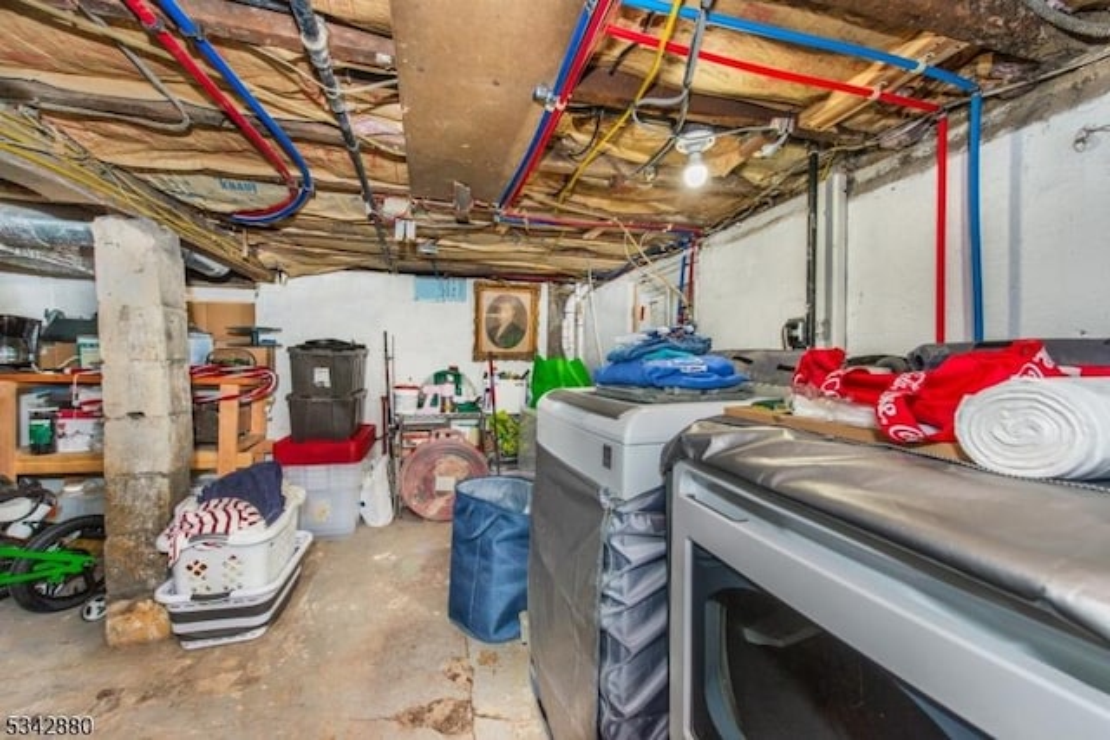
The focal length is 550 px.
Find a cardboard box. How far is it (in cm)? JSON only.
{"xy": [843, 432], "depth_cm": 89.2}
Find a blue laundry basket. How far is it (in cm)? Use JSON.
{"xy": [489, 557], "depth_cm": 188.0}
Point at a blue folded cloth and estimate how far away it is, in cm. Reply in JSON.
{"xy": [672, 373], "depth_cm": 135.2}
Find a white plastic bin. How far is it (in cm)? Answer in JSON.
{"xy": [240, 555], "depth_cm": 190.3}
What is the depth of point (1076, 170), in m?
1.11
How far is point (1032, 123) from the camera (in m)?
1.19
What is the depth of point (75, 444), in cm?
232.1
